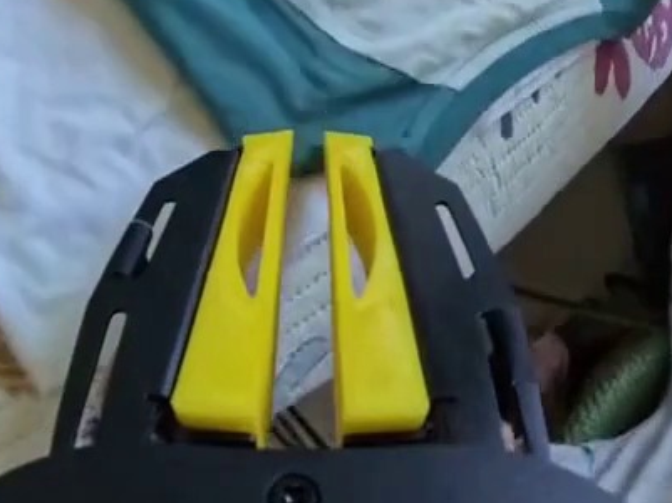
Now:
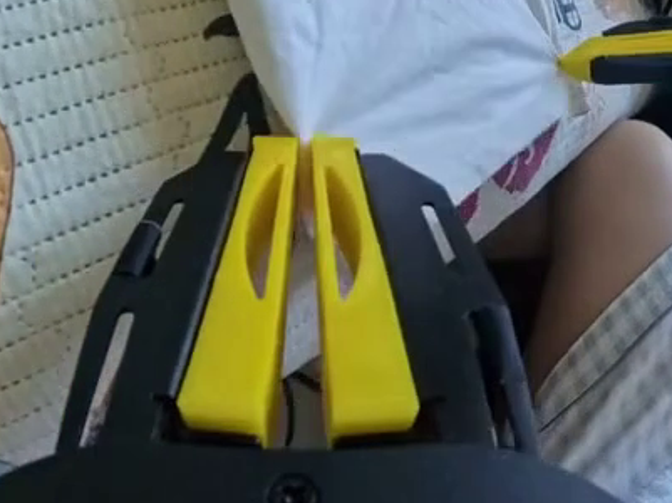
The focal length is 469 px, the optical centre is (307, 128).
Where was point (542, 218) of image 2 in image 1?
out of view
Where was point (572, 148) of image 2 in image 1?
out of view
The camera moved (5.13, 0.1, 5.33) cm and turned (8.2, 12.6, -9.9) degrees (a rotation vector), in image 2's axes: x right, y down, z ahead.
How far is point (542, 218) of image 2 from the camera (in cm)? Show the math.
In image 1: out of view, so can't triangulate
Depth ≈ 44.6 cm
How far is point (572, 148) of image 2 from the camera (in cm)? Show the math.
In image 1: out of view, so can't triangulate
Depth ≈ 39.0 cm
